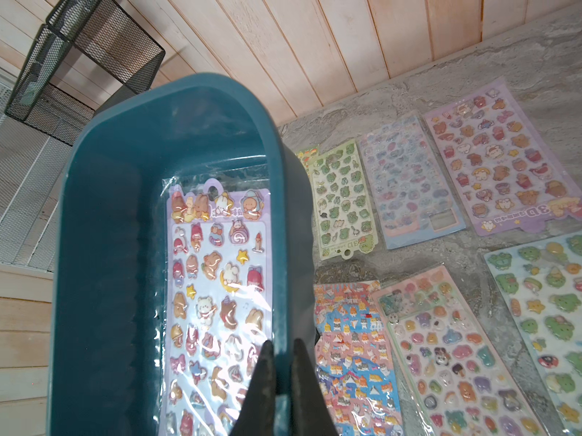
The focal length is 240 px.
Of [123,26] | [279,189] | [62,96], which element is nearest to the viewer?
[279,189]

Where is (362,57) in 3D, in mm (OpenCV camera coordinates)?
(126, -263, 429)

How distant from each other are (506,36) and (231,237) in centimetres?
47.9

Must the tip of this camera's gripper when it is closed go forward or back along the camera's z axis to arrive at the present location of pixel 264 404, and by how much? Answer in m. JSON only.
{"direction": "back", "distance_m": 0.031}

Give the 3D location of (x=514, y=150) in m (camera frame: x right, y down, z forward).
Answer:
(0.272, -0.076, 0.302)

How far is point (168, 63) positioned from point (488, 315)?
0.660 metres

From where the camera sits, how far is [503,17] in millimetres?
348

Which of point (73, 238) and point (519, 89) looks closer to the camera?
point (73, 238)

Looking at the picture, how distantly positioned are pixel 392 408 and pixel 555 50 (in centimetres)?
46.2

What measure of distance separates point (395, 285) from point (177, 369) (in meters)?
0.269

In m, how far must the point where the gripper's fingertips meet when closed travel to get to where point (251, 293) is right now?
0.061

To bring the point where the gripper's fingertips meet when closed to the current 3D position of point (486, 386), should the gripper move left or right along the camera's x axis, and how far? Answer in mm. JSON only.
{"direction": "right", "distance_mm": 197}

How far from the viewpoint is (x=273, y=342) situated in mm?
87

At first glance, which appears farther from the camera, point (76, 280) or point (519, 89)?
point (519, 89)

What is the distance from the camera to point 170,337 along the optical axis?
6.81 inches

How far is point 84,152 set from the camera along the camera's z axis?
14.8 centimetres

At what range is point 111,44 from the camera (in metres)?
0.441

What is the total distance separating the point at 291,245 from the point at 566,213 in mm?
334

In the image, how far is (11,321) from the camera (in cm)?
60.7

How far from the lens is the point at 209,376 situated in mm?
157

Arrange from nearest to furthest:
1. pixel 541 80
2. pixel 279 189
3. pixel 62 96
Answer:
pixel 279 189 → pixel 541 80 → pixel 62 96

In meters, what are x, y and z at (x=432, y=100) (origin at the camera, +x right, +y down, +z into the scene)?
(0.223, -0.173, 0.388)

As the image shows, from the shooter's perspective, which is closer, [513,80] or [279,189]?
[279,189]

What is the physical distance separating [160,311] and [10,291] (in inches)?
29.79

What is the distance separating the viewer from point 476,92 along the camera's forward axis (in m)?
0.351

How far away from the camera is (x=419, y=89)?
408 mm

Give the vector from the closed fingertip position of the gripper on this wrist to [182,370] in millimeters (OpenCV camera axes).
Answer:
(-73, 47, 70)
